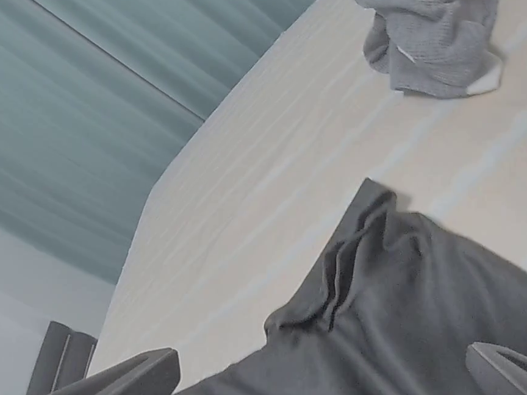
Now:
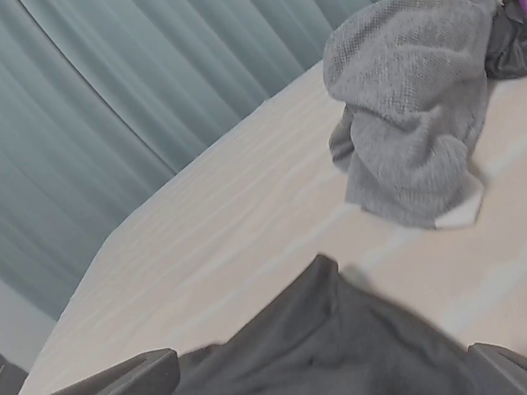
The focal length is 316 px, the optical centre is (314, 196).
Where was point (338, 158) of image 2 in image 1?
[375, 61]
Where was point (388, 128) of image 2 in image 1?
[419, 20]
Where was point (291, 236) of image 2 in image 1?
[345, 130]
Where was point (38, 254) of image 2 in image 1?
[85, 225]
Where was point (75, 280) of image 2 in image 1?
[126, 242]
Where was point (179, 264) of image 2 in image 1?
[240, 183]
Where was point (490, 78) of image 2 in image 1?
out of view
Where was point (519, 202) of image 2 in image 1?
out of view
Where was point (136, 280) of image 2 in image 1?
[198, 210]
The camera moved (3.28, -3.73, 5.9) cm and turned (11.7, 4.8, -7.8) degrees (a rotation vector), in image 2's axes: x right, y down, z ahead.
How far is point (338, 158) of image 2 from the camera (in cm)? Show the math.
Match in image 1: (375, 61)
Lens distortion: too large to triangulate
Depth by eye ~ 34.6 cm
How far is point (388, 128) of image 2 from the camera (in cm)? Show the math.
Match in image 1: (419, 20)
Lens distortion: too large to triangulate
Depth by eye ~ 21.0 cm
